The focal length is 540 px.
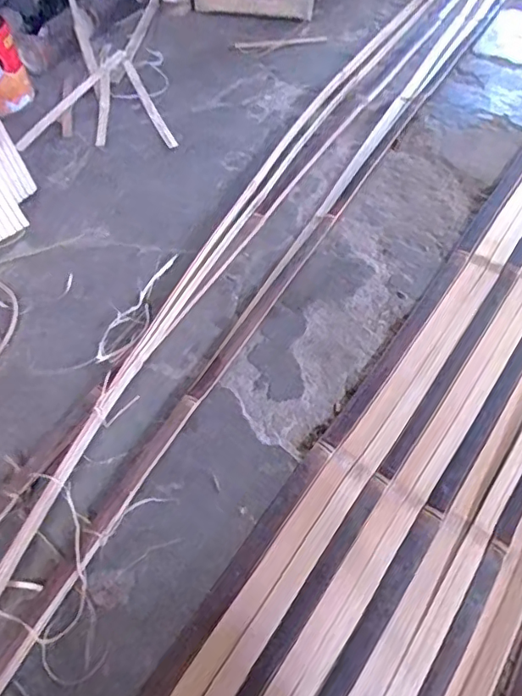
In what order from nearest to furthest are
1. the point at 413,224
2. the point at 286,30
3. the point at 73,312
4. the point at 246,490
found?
the point at 246,490 < the point at 73,312 < the point at 413,224 < the point at 286,30

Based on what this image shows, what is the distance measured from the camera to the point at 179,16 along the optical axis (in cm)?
136.6

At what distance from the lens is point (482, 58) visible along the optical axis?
4.023ft

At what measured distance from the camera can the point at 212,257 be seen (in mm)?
860

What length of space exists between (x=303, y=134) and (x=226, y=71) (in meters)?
0.316

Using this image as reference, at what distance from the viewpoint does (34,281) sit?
2.871 feet

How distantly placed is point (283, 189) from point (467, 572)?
2.243 feet

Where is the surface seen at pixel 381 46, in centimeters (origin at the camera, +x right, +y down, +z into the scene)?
(27.5, -68.9, 122.9)

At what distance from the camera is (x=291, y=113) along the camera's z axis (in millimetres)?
1157

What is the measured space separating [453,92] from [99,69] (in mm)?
783

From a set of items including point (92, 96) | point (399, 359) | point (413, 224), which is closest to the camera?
point (399, 359)

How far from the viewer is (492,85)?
1.153 metres

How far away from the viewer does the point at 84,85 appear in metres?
1.183

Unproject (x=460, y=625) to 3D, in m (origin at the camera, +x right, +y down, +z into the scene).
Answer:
(0.204, 0.284, 0.551)

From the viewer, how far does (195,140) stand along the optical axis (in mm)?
1081

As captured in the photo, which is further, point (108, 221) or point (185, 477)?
point (108, 221)

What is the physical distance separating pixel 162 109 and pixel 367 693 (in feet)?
3.587

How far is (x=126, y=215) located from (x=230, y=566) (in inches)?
24.96

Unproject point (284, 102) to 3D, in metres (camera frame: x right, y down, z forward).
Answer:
(0.051, -0.534, 1.169)

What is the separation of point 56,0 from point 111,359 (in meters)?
1.080

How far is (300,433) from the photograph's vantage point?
698 millimetres

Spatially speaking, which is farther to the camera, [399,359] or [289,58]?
[289,58]

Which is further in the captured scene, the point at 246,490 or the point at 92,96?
the point at 92,96
